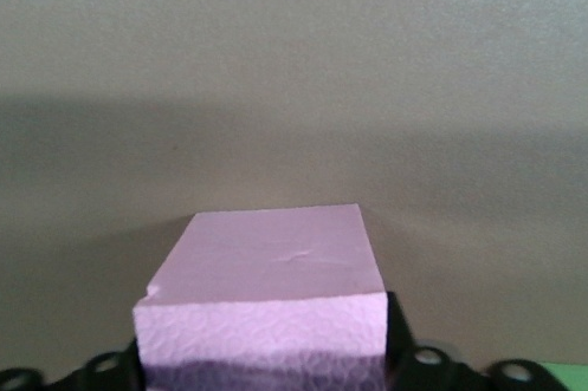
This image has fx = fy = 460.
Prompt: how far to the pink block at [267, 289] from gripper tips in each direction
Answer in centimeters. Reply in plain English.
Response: The fingertips will meet the pink block at [267, 289] after a gripper-frame move of 0.1 centimeters left, 2.8 centimeters up and 4.6 centimeters back.

